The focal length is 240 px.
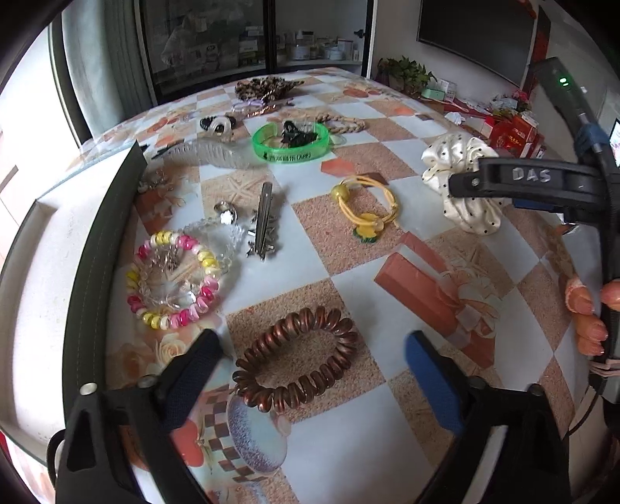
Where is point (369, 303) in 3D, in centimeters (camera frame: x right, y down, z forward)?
(3.2, 2.1, 12.8)

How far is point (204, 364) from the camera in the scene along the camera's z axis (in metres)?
0.09

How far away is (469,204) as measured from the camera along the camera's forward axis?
15.3 centimetres

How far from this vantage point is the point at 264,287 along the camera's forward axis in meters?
0.13

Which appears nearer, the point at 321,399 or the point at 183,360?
the point at 183,360

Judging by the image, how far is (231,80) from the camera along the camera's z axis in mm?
708

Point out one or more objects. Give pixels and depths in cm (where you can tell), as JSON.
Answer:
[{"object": "patterned tablecloth", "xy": [349, 271], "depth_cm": 14.0}, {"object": "yellow hair tie", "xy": [364, 209]}, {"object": "green bangle", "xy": [291, 144]}, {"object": "dark-rimmed tray", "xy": [97, 240]}, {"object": "silver clip", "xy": [264, 221], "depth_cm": 15.2}, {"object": "brown spiral hair tie", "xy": [297, 359]}]

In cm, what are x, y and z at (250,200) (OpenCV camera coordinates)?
(-4.8, -4.9, 17.4)

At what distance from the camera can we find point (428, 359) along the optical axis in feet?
0.27

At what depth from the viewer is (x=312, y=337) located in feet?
0.38

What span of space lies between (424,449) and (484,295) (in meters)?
0.10

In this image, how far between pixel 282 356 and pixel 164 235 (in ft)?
0.35

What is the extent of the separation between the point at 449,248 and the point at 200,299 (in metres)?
0.16

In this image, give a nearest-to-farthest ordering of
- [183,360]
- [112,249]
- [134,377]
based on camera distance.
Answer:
1. [183,360]
2. [134,377]
3. [112,249]

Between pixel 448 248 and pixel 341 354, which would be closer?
pixel 341 354

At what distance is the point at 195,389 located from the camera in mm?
77

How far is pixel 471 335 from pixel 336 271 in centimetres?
9.2

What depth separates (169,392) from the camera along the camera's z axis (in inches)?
2.32
